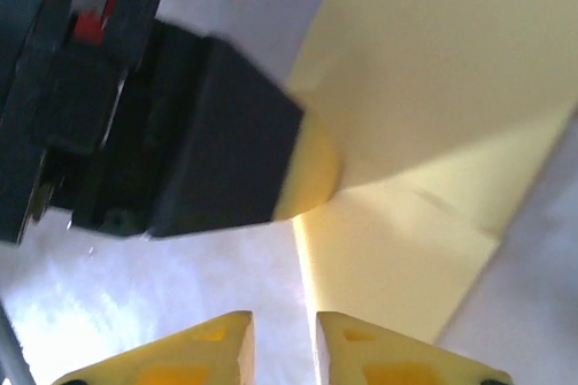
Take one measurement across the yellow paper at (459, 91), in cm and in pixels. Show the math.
Real size: about 9.7 cm
Edges: (315, 20), (555, 139)
Apparent size = sqrt((555 - 315)^2 + (139 - 20)^2) = 268 px
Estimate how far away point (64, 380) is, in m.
0.06
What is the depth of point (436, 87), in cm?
15.3
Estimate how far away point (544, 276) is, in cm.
12.9
